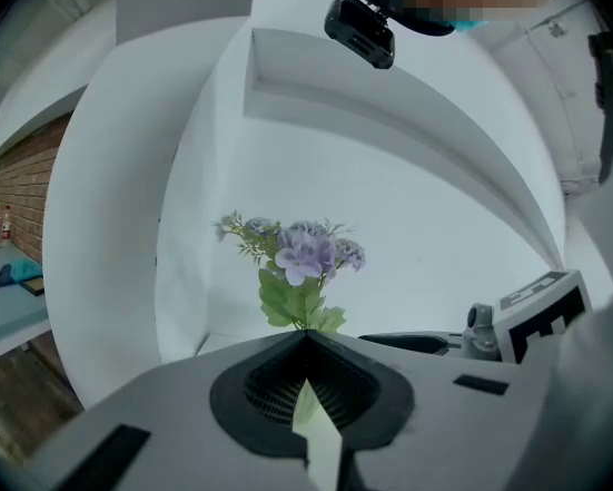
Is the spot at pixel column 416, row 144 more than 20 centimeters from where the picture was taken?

yes

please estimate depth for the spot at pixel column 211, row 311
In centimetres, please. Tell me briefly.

That's 38.5 centimeters.

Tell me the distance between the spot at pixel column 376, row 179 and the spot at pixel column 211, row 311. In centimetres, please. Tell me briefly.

57.0 centimeters

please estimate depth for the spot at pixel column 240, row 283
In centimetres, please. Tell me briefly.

Roughly 39.3 centimeters from the viewpoint.

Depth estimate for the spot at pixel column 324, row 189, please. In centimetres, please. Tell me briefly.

41.5 centimeters or so.

